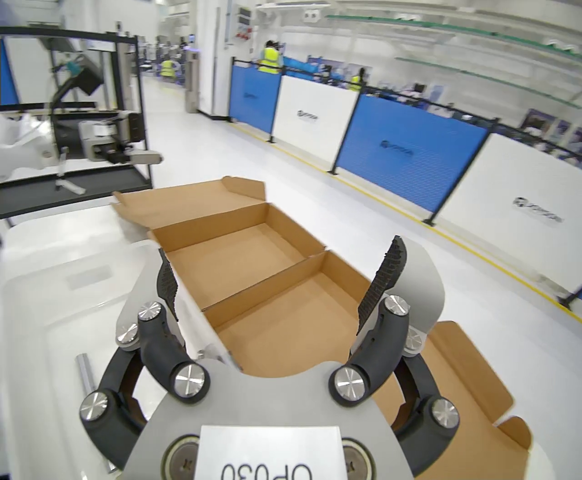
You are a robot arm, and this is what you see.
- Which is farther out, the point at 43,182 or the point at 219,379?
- the point at 43,182
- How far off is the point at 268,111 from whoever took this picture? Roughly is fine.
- 3.6 m
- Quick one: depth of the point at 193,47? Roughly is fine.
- 3.7 m
